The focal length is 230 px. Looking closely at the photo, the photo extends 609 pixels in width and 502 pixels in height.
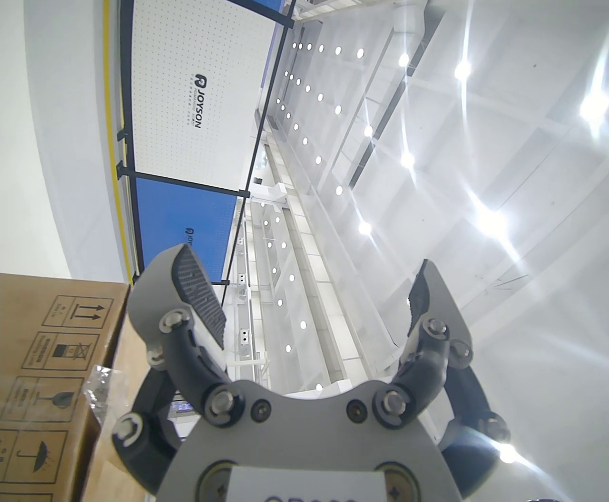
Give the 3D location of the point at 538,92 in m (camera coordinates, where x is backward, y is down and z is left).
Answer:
(-3.542, -2.784, -3.989)

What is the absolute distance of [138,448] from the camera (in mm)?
59

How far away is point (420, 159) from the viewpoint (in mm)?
5444

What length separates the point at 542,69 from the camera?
3.44 meters

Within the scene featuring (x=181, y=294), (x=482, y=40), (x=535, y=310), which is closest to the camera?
(x=181, y=294)

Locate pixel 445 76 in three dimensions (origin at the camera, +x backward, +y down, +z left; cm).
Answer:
(-494.0, -400.9, -305.5)

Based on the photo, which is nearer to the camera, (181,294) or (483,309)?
(181,294)

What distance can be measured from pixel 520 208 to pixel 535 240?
2.006ft

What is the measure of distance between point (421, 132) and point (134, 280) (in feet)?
21.13

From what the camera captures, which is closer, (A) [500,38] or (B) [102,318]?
(B) [102,318]

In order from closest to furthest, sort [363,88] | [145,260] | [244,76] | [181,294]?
1. [181,294]
2. [244,76]
3. [145,260]
4. [363,88]

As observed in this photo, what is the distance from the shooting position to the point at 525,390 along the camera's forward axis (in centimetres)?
358.2

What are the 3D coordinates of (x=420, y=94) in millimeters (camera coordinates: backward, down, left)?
(-5473, -3889, -2691)

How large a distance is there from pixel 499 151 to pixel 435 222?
5.771ft

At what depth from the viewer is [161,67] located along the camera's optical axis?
156.5 cm

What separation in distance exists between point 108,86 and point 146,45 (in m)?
0.40

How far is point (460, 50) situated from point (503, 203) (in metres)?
3.62

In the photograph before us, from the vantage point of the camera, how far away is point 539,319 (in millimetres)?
3568

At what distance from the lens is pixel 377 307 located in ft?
19.49

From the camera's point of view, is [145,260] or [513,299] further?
[513,299]

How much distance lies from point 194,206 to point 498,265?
510.6cm

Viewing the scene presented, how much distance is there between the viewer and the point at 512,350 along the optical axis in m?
3.84

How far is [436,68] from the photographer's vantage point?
512.9 centimetres
